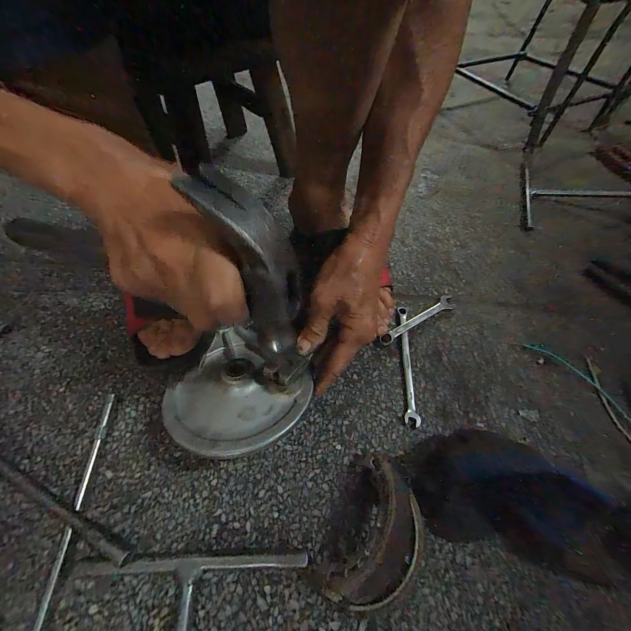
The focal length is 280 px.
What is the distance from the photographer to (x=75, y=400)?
0.948ft

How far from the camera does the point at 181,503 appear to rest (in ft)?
0.803

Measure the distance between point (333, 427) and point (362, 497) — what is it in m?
0.063

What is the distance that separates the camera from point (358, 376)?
302 mm

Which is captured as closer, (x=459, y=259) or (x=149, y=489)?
(x=149, y=489)

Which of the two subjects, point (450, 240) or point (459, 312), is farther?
point (450, 240)

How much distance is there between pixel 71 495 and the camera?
0.811 ft

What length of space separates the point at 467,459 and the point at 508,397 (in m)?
0.083

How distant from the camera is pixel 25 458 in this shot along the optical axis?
26.1 centimetres

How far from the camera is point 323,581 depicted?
8.59 inches

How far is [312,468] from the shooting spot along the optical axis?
0.845ft

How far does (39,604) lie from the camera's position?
0.211 metres

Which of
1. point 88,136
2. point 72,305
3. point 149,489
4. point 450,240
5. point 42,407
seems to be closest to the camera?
point 88,136

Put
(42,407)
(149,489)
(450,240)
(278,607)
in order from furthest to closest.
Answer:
(450,240), (42,407), (149,489), (278,607)

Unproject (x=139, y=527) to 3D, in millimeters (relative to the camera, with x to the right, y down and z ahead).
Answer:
(-151, 181, 236)

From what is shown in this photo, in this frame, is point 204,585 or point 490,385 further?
point 490,385

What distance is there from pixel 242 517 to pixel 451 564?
7.02 inches

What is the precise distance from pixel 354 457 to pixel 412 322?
16.1 centimetres

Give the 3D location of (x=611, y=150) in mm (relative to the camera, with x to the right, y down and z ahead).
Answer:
(455, -254, 423)

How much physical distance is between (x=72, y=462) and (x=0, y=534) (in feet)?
0.216

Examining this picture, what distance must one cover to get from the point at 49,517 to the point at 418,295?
43.2 cm

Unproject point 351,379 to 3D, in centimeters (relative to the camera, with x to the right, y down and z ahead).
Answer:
(3.9, 7.0, 30.0)

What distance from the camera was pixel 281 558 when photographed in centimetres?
22.5
